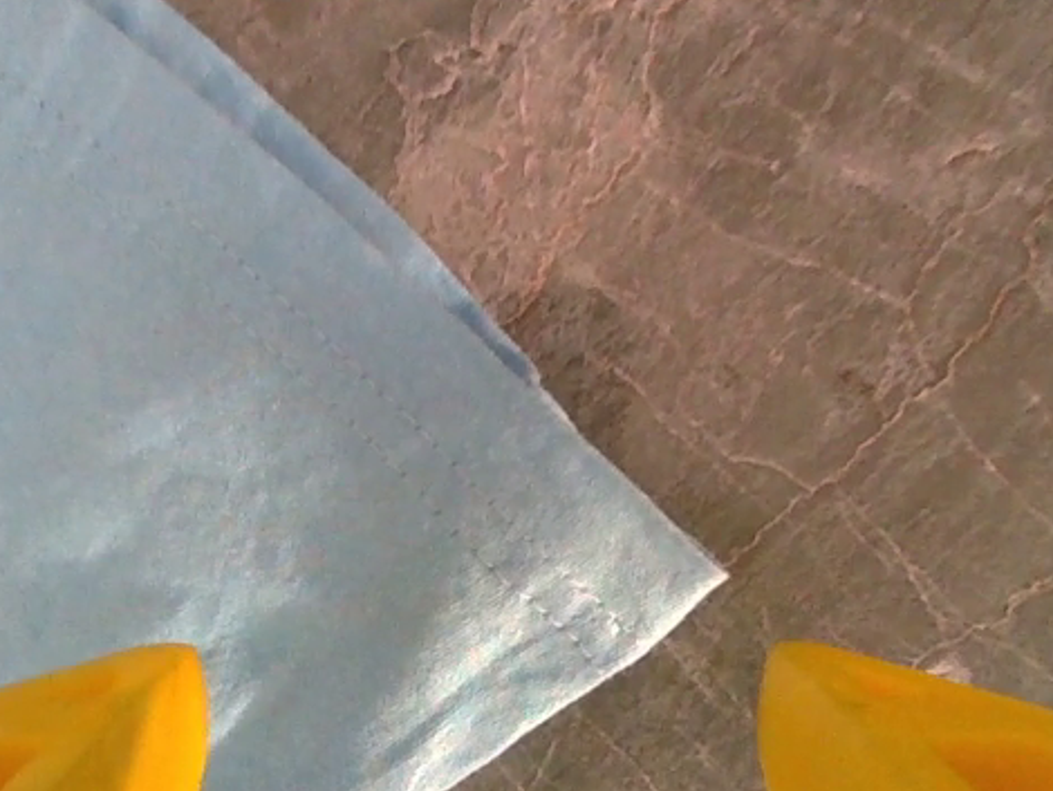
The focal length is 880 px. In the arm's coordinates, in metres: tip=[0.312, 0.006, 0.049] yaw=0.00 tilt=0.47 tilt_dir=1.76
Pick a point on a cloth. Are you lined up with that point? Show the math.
Cloth: at (115, 377)
Where the gripper would land: (506, 590)
Error right in the picture ≈ -0.060 m
Error up in the picture ≈ 0.032 m
Picture right, in the arm's axes = (cos(yaw), sin(yaw)) = (cos(0.00), sin(0.00)) = (1.000, 0.000)
Picture up, in the arm's axes = (-sin(yaw), cos(yaw)) = (0.000, 1.000)
Move = error right × picture right + error up × picture up = -0.060 × (1.000, 0.000) + 0.032 × (0.000, 1.000) = (-0.060, 0.032) m
Goal = tip + move = (0.312, 0.006) + (-0.060, 0.032) = (0.252, 0.038) m
Distance to move = √((-0.060)² + 0.032²) = 0.068 m
Lined up (within 0.02 m)? 0.068 ≥ 0.02, so no
